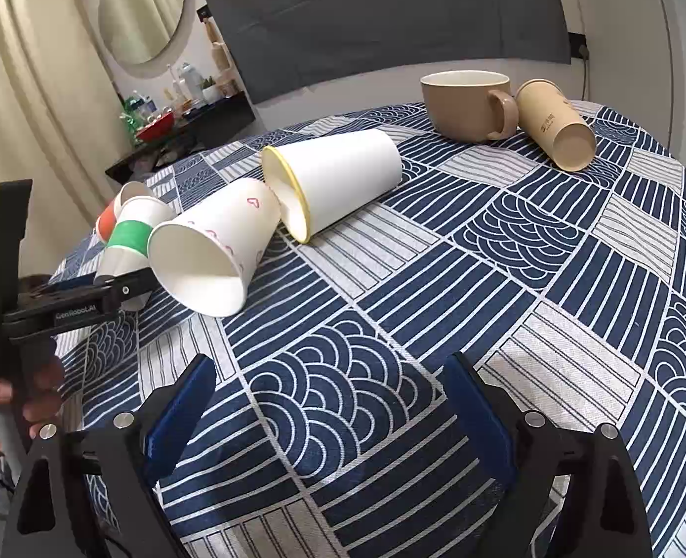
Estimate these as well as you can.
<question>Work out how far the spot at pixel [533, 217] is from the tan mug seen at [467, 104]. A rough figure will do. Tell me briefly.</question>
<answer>Around 14 centimeters, point to point.</answer>
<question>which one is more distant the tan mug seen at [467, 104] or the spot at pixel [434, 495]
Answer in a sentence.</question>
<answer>The tan mug seen at [467, 104], it's more distant.</answer>
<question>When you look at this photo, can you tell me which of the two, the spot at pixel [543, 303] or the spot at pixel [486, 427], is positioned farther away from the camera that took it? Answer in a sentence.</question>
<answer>The spot at pixel [543, 303] is more distant.</answer>
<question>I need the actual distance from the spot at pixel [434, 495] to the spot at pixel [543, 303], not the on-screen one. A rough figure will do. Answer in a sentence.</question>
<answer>My estimate is 11 centimeters.</answer>
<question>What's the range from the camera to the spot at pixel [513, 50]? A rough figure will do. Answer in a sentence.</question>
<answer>The camera is 62 centimeters from the spot at pixel [513, 50].</answer>
